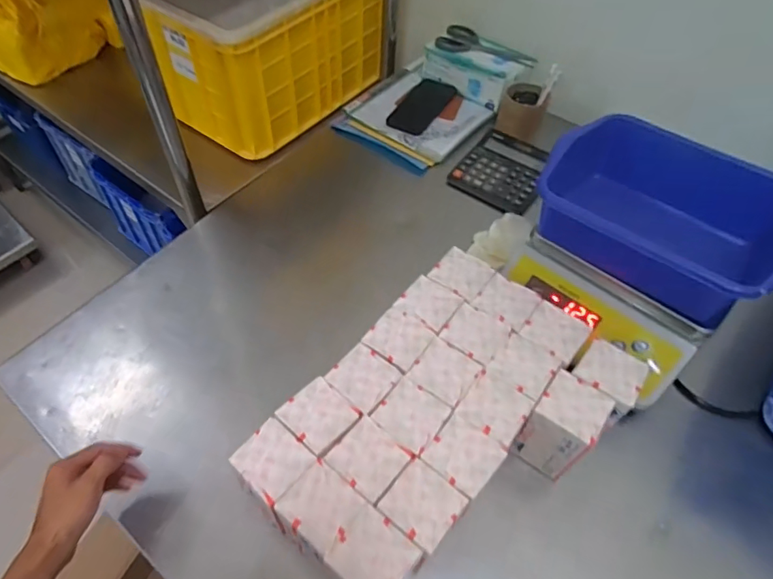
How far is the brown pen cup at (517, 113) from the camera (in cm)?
94.0
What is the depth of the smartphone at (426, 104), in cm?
100.7
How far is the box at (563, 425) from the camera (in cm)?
58.2
